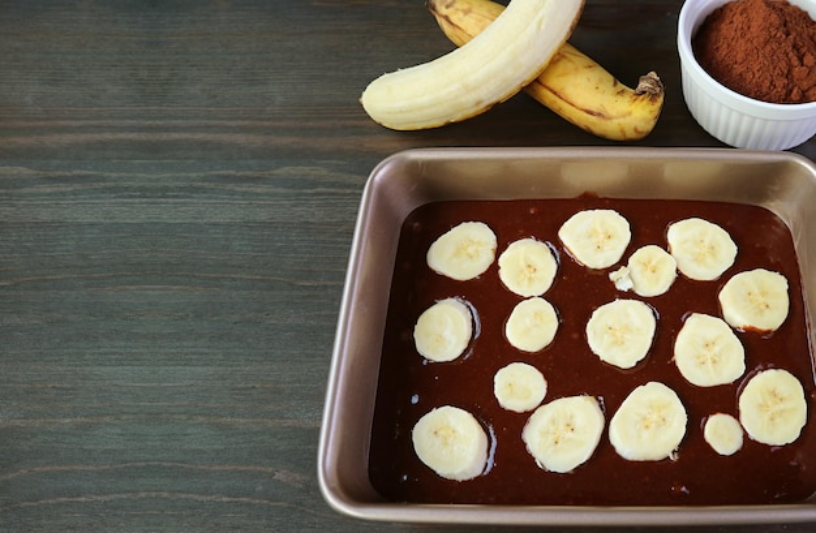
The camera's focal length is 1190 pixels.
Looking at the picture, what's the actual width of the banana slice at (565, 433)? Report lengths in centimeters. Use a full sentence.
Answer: The real-world width of the banana slice at (565, 433) is close to 3.5 centimetres.
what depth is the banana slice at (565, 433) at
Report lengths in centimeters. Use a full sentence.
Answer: In camera coordinates, the banana slice at (565, 433) has a depth of 49.7 centimetres.
